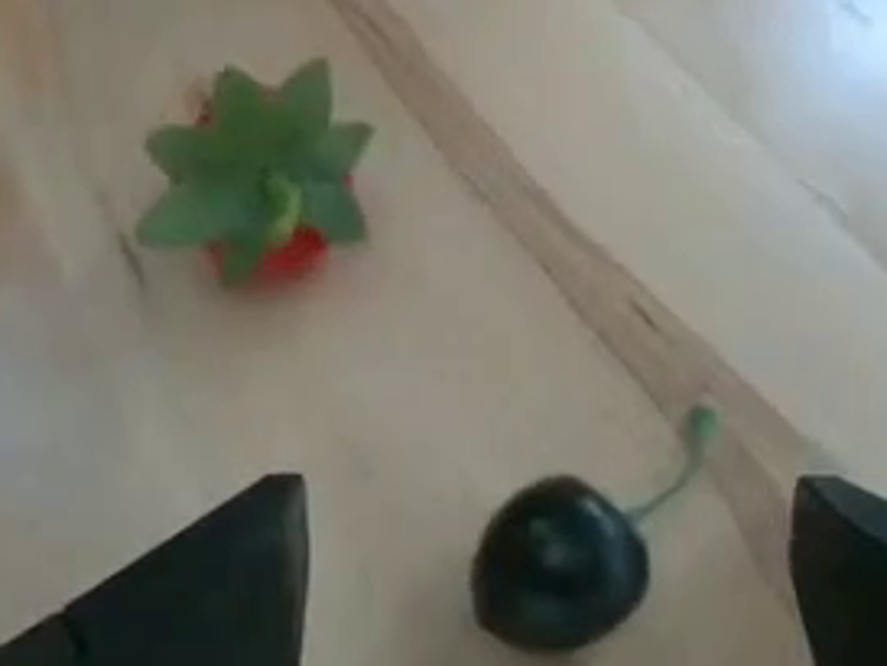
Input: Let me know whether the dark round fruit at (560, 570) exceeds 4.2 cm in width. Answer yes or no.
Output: no
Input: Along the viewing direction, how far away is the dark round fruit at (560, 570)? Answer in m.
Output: about 0.15 m
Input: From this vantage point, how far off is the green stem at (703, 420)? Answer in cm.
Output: about 18 cm
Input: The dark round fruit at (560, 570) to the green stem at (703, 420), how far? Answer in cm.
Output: about 5 cm
